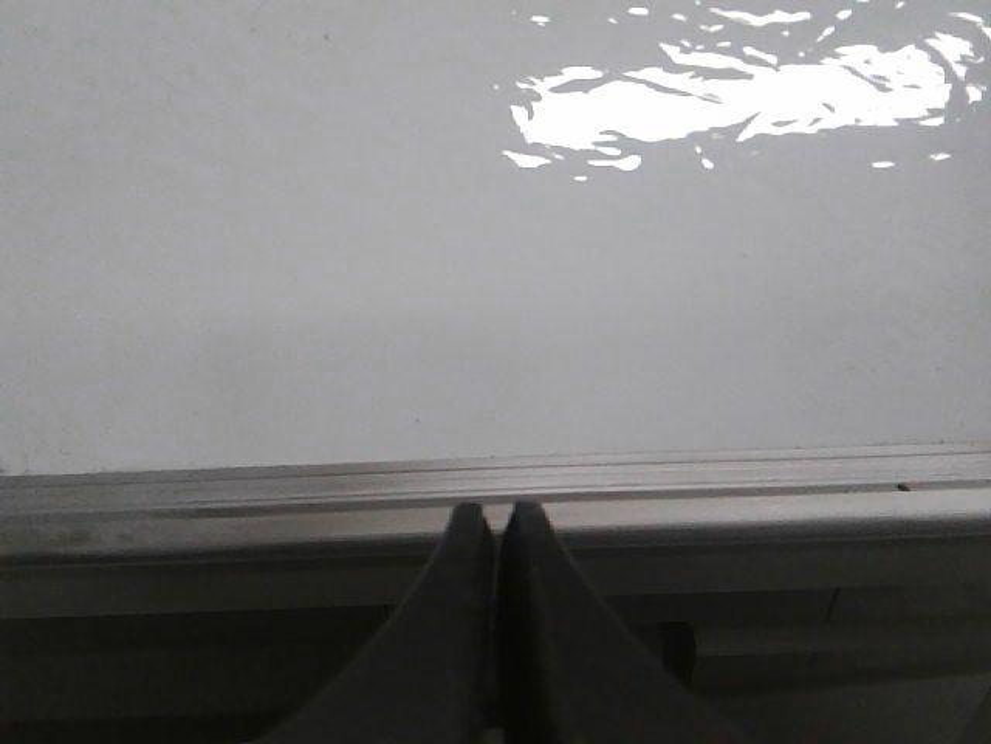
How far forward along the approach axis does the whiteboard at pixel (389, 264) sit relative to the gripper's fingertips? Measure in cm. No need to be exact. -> 9 cm
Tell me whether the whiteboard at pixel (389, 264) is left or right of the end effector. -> Left
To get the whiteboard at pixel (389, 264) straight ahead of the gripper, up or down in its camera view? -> Up
